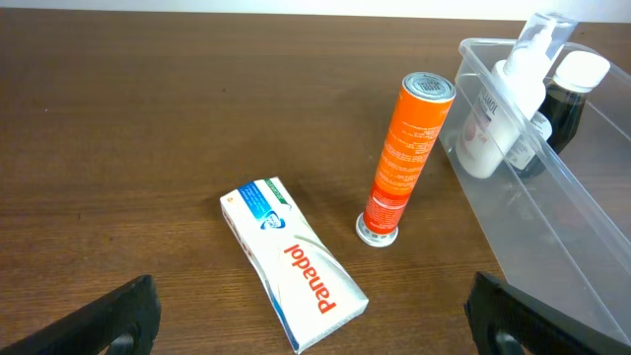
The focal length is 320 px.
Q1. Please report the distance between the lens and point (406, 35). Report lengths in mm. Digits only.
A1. 538

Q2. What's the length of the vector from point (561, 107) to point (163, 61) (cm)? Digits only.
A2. 45.1

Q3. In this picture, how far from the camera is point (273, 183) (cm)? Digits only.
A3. 25.7

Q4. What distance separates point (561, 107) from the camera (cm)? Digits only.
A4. 27.0

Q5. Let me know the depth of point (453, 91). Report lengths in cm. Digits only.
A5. 16.3

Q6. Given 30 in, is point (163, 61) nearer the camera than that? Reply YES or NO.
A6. YES

